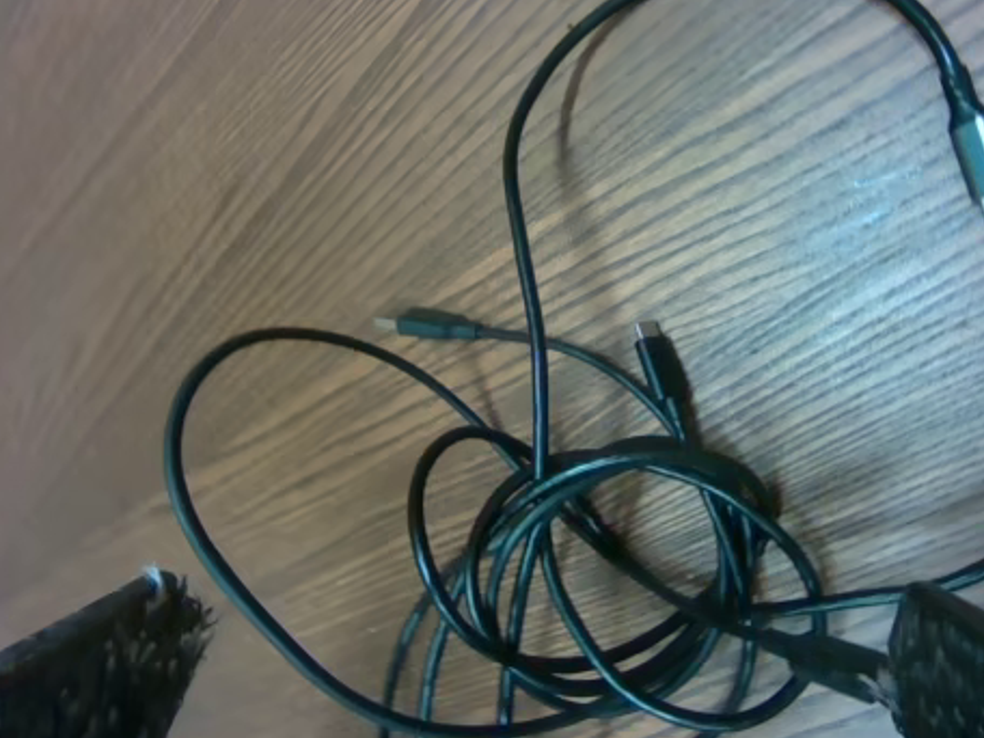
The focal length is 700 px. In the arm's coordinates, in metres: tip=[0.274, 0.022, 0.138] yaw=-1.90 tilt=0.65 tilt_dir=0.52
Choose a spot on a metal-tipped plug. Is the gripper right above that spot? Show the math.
Metal-tipped plug: at (976, 134)
Going straight down, the gripper lands at: (784, 460)
Error right in the picture ~ 0.052 m
Error up in the picture ~ 0.095 m
Picture right, in the arm's axes = (cos(yaw), sin(yaw)) = (cos(-1.90), sin(-1.90)) = (-0.323, -0.946)
Picture up, in the arm's axes = (-sin(yaw), cos(yaw)) = (0.946, -0.323)
Move = error right * picture right + error up * picture up = 0.052 * (-0.323, -0.946) + 0.095 * (0.946, -0.323) = (0.073, -0.080) m
Target = tip + move = (0.274, 0.022) + (0.073, -0.080) = (0.347, -0.058) m
Distance to move = sqrt(0.073**2 + (-0.080)**2) = 0.108 m
Lined up (within 0.02 m)? 0.108 >= 0.02, so no
